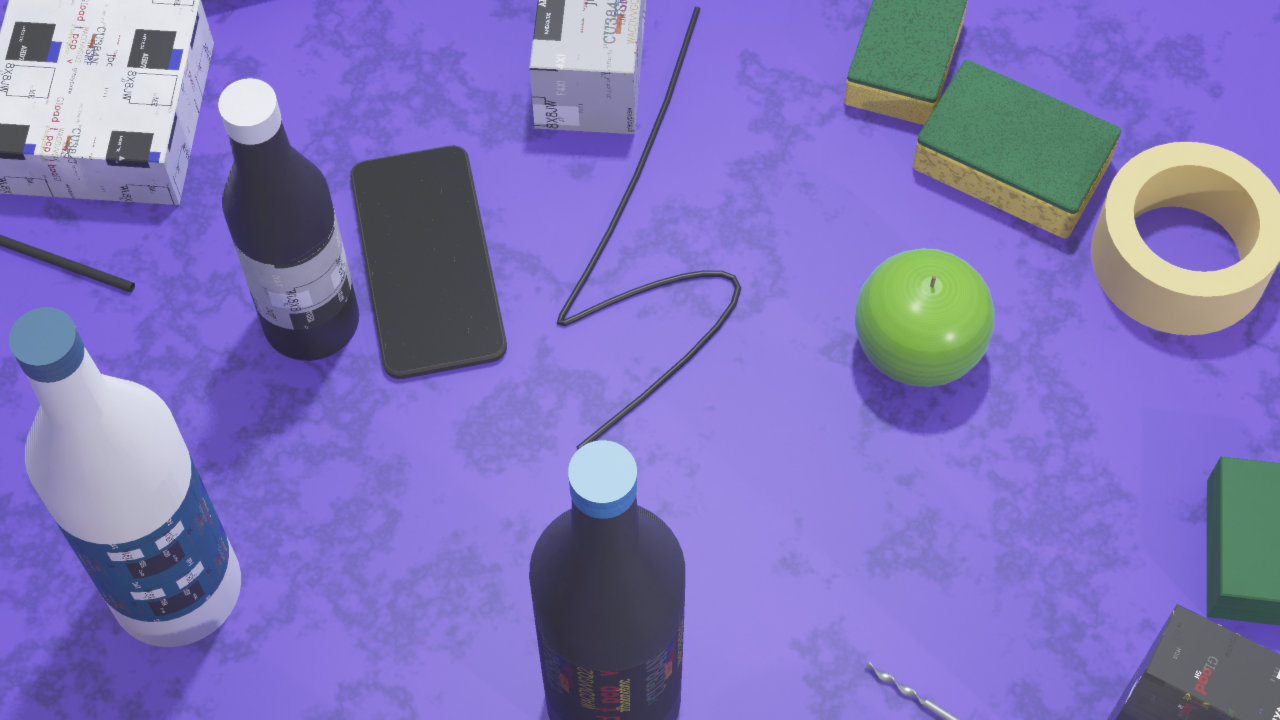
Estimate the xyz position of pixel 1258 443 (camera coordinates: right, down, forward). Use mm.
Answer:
(369, 50, 1257)

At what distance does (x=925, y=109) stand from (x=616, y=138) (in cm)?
19.9

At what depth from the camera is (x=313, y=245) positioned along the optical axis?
1.181m

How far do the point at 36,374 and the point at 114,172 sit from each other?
38.0 cm

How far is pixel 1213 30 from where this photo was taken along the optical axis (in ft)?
4.590

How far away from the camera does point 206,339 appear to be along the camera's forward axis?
129.3cm

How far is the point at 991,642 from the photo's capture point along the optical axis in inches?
47.22

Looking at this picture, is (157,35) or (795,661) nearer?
(795,661)

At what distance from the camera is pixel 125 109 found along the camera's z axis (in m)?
1.313

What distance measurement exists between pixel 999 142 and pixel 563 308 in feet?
0.956

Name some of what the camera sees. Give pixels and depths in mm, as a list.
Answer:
- bottle (608, 598): 983 mm
- phone (427, 262): 1309 mm

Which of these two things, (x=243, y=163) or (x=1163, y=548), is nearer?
(x=243, y=163)

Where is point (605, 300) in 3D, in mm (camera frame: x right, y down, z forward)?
(-21, -37, 1301)

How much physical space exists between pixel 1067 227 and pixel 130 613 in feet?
1.997

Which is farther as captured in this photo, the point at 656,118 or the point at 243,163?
the point at 656,118

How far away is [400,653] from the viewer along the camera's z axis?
1.198 metres

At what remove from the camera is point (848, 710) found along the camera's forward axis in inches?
46.49

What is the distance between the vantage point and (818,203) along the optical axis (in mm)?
1337
